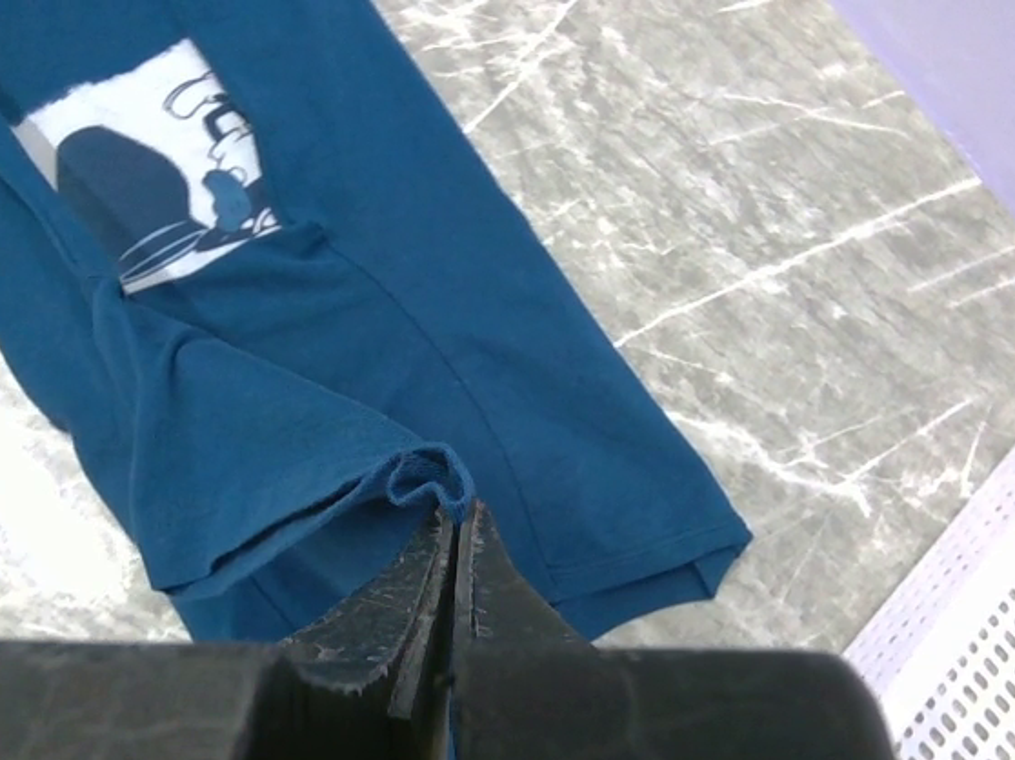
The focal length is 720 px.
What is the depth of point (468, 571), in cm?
10.3
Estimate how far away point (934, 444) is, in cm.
38.3
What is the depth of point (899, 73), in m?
0.414
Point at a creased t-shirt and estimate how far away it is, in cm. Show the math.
Location: (242, 259)
Edge pixels: (83, 460), (484, 168)
Size in pixels = √((484 - 83)² + (460 - 168)²) = 496 px
Real size ≈ 23.0 cm
Distance from the camera = focal length · real size / size in pixels = 720 · 23.0 / 496 = 33.4 cm
